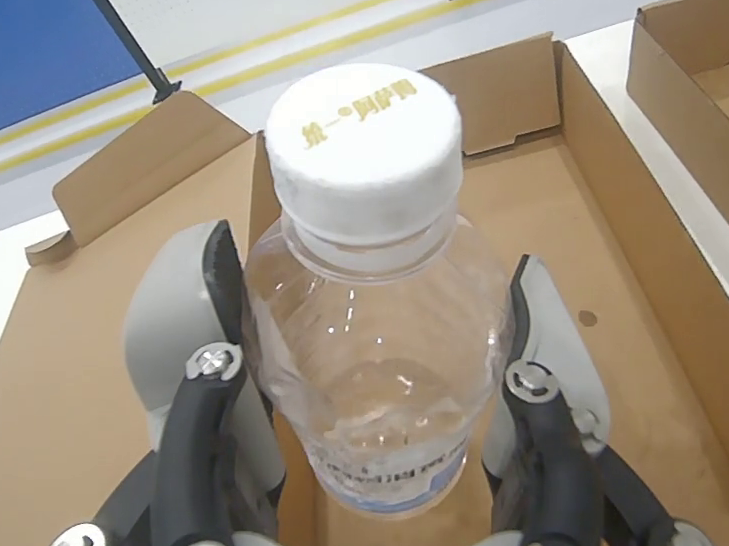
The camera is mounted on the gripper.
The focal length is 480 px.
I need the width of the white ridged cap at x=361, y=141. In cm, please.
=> Something like 3.3 cm.
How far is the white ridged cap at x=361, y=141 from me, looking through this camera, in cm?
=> 8.3 cm.
